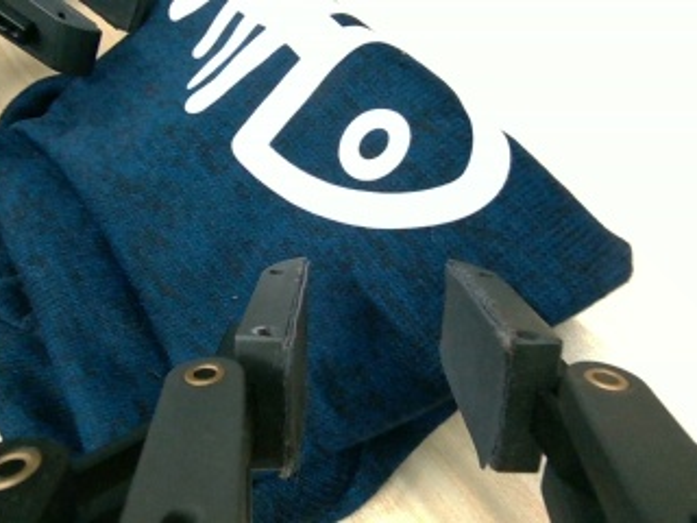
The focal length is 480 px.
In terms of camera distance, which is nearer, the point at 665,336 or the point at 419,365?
the point at 419,365

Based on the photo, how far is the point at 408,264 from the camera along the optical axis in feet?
0.393

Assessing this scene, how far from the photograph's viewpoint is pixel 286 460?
0.072 metres

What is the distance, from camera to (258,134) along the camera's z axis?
14.0 centimetres

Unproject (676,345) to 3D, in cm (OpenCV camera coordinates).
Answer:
(9.2, 2.4, 13.7)

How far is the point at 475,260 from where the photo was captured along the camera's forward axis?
0.385ft

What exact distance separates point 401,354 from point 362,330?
11 mm

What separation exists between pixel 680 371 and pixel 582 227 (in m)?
0.055

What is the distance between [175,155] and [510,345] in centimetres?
11.7

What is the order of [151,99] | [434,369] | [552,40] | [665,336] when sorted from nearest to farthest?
[434,369] < [665,336] < [151,99] < [552,40]

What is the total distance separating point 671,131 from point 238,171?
14.6 cm

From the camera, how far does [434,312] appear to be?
0.117m

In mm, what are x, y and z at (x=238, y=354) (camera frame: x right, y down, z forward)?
(-17, 14, 71)

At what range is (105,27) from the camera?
0.691 ft

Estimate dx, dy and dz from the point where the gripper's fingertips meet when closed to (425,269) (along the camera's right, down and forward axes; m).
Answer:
(0.015, -0.005, 0.006)

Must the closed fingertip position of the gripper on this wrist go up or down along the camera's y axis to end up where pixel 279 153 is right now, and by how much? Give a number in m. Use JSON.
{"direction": "up", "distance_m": 0.038}

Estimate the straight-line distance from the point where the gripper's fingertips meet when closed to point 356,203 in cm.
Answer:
2.7

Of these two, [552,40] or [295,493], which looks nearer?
[295,493]

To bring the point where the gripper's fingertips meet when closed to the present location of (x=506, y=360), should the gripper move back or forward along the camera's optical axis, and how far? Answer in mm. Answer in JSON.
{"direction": "back", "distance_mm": 49}

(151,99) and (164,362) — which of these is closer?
(164,362)

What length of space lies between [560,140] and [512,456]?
13.7 centimetres

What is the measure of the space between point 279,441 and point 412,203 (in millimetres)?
72

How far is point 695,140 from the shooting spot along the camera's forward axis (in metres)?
0.162

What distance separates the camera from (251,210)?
13.5 cm

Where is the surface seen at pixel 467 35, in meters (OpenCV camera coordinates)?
(0.050, -0.096, 0.202)

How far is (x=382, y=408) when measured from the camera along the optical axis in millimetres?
121

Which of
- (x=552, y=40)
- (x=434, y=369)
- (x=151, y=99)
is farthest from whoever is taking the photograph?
(x=552, y=40)
